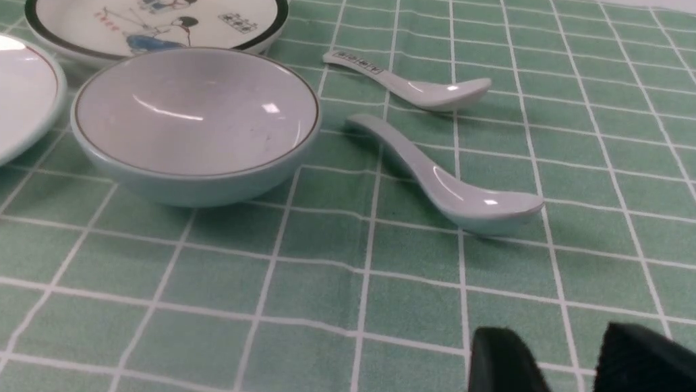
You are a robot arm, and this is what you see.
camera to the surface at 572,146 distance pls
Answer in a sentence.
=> It's about 41.2 cm away.
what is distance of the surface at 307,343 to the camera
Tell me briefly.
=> Depth: 27.1 cm.
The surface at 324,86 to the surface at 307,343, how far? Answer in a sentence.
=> It comes to 22.3 cm.
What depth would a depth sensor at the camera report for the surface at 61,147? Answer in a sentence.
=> That's 35.9 cm.
